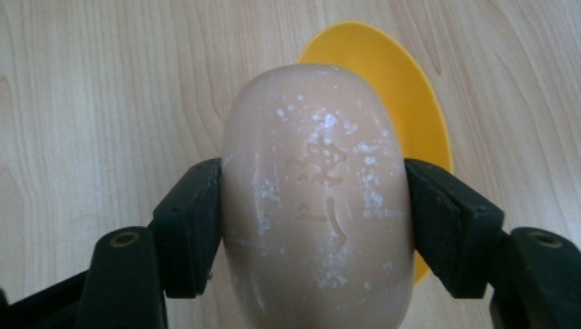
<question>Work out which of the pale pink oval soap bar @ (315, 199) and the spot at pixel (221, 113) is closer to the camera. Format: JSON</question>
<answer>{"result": "pale pink oval soap bar @ (315, 199)"}</answer>
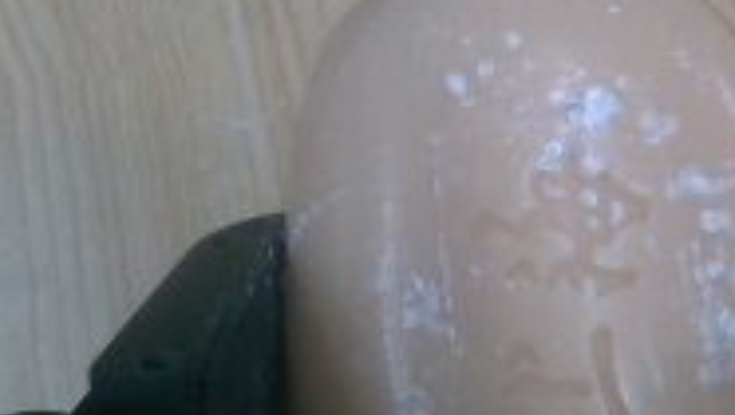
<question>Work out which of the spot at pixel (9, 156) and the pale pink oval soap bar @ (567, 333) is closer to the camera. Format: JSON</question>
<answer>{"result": "pale pink oval soap bar @ (567, 333)"}</answer>
